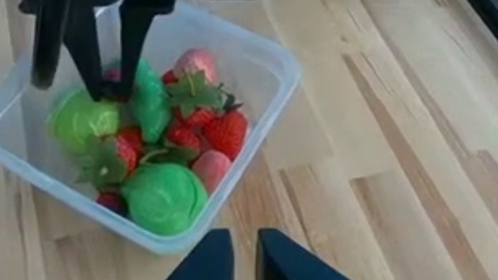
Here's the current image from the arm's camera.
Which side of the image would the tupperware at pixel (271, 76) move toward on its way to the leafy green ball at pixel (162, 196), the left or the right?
Left
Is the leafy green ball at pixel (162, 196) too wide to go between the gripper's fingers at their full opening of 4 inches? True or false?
False
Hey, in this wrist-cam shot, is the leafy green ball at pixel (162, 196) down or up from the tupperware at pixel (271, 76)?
Down
